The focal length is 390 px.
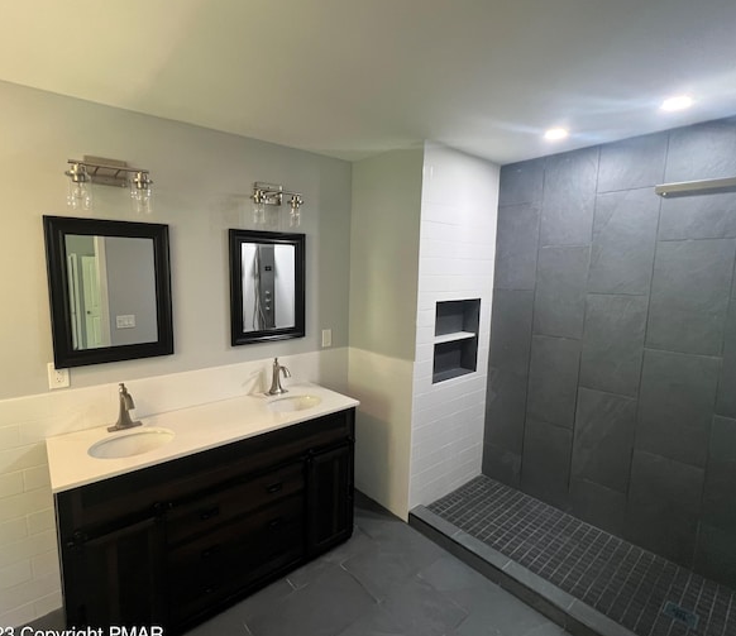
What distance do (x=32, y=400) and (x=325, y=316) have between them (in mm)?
1646

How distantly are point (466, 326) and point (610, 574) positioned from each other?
1.68m

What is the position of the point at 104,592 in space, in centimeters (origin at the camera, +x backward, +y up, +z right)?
(-154, -109, -105)

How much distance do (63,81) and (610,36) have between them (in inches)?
81.0

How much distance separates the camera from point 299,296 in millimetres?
2586

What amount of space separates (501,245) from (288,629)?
8.60 ft

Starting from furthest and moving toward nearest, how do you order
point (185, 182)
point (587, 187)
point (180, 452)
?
point (587, 187) > point (185, 182) > point (180, 452)

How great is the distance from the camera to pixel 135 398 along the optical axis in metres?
2.00

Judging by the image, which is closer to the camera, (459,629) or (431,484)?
(459,629)

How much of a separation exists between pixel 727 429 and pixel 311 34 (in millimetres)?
2632

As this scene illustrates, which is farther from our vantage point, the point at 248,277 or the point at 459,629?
the point at 248,277

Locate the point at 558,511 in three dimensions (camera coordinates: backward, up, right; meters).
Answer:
(-2.68, -1.31, 1.28)

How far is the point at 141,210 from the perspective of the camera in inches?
75.9

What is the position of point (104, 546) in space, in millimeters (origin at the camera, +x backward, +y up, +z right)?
(-1515, -896, -1034)

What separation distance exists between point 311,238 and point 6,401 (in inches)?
70.0

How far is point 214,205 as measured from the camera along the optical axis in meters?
2.18

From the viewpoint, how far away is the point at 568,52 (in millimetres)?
1380

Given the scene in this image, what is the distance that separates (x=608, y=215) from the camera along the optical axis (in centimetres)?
237

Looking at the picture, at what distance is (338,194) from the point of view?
273 cm

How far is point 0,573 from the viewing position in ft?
5.61

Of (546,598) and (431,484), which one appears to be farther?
(431,484)

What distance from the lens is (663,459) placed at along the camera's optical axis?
2248 millimetres

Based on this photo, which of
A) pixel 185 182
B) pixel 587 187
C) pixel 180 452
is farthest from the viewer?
pixel 587 187
